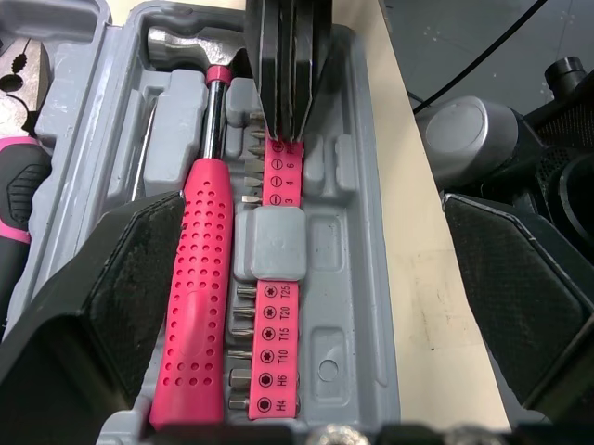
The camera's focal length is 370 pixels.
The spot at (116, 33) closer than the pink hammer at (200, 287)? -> no
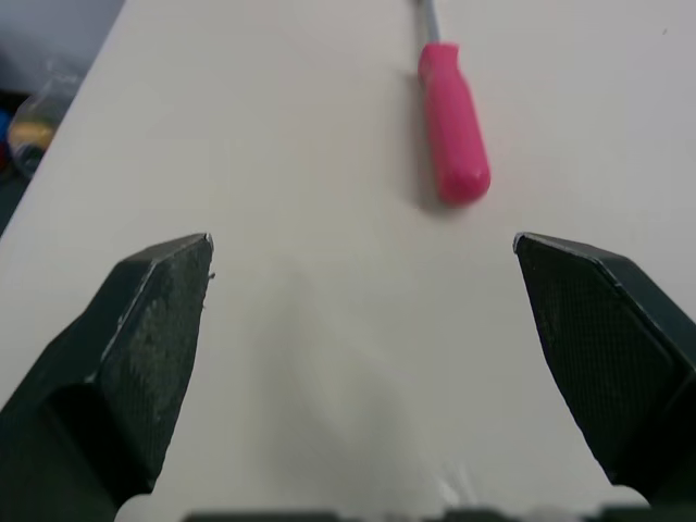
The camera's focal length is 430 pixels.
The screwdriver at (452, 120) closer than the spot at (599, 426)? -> no
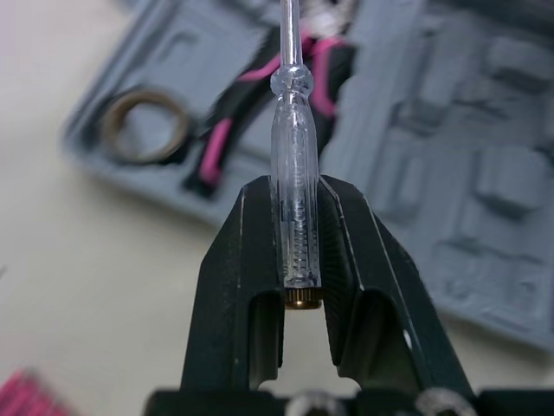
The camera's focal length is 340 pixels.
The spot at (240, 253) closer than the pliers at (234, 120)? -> yes
